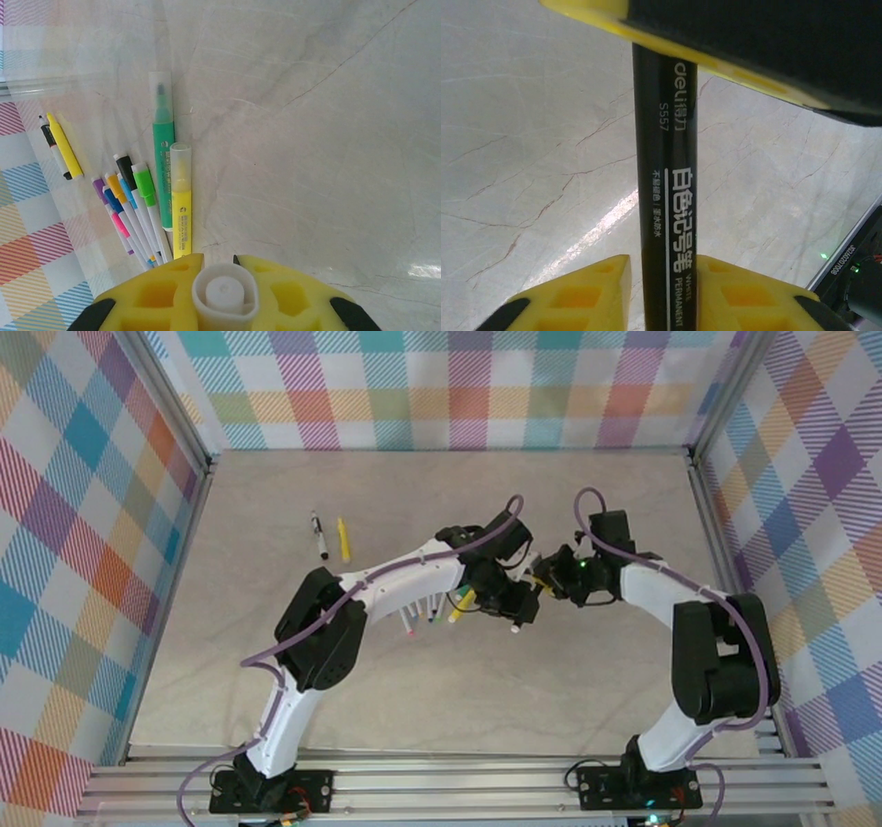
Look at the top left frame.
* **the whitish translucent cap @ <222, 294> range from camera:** 67 millimetres
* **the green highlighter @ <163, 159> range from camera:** 205 millimetres
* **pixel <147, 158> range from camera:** 249 millimetres
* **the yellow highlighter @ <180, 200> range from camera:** 206 millimetres
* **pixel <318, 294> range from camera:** 64 millimetres
